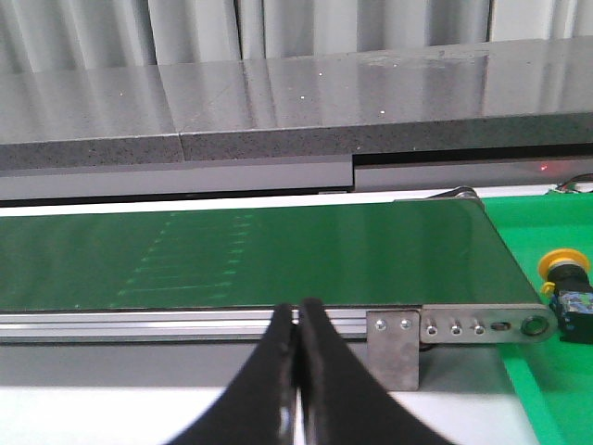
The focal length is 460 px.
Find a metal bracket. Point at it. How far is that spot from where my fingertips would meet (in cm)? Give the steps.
Where the fingertips would meet: pixel (305, 336), depth ≈ 11.7 cm
Metal bracket: pixel (394, 348), depth ≈ 30.3 cm
Forward = object depth - fingertip depth = 30.3 - 11.7 = 18.6 cm
Right of the fingertips ≈ 6.4 cm
Down from the fingertips ≈ 5.8 cm
Straight-line distance = √(forward² + right² + down²) = √(18.6² + 6.4² + 5.8²) = 20.5 cm
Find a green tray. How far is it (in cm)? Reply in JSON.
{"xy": [556, 380], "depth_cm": 31.4}
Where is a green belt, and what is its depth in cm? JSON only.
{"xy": [279, 251], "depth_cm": 36.5}
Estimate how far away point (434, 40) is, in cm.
113.6
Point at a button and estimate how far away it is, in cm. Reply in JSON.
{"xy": [565, 279], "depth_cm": 36.5}
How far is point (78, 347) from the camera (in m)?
0.39
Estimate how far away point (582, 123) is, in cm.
54.3
